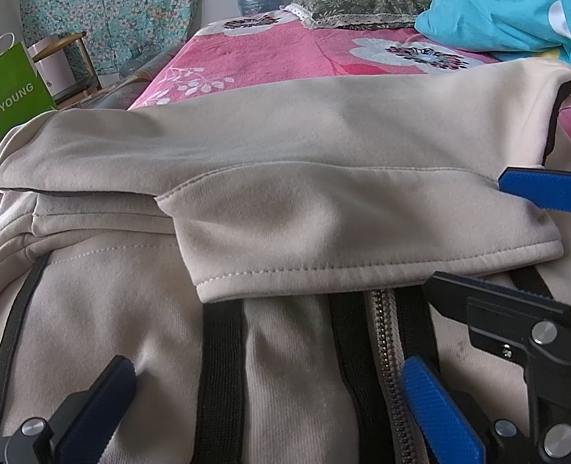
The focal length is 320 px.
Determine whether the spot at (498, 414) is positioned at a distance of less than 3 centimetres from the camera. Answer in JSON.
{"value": false}

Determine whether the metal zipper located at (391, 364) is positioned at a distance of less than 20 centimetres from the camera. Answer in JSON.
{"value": true}

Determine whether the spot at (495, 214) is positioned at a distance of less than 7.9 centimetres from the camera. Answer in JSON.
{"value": false}

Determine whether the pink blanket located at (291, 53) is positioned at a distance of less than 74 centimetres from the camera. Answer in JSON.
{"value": true}

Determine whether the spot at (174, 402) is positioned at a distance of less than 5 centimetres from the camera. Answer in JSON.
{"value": false}

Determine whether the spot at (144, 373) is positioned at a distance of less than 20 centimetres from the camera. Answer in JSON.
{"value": true}

